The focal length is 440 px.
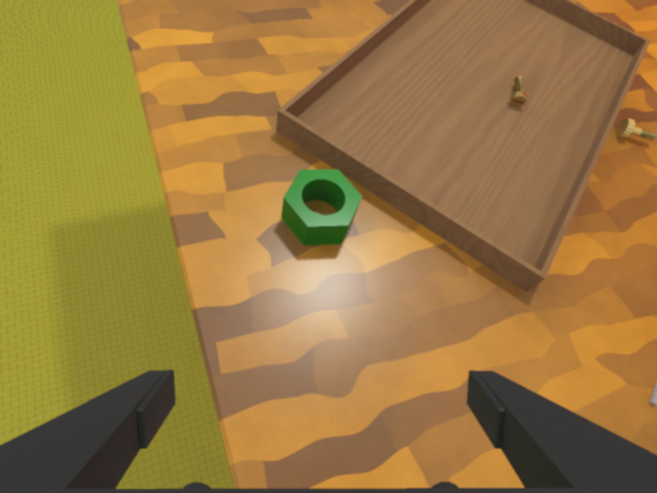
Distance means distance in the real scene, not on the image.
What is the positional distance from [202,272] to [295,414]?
86 millimetres

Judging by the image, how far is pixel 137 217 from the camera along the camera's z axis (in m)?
1.043

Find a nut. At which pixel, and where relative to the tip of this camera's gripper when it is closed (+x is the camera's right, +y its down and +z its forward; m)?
[325, 192], offset (0.000, -0.072, 0.132)

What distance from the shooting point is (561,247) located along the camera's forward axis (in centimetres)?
27.8

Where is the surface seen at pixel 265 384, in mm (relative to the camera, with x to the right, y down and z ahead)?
(-30, 65, 206)

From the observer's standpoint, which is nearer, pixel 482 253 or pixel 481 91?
pixel 482 253

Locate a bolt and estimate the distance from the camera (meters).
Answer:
[518, 95], 0.327 meters

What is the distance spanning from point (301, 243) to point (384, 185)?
62 mm

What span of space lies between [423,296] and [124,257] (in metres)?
0.903

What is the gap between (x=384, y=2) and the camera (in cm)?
38.6

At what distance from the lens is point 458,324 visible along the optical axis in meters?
0.238

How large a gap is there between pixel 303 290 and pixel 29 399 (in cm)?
83.9

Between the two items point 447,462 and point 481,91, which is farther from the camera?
point 481,91

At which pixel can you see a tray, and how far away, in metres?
[468,124], 0.318 metres

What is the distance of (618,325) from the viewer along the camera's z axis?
10.04 inches

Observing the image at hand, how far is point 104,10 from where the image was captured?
139.5 centimetres

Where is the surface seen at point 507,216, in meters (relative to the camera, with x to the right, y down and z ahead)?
(0.115, -0.019, 0.279)

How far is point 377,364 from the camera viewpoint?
22.0cm

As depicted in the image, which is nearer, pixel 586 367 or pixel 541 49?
pixel 586 367

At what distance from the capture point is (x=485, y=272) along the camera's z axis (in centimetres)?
25.8
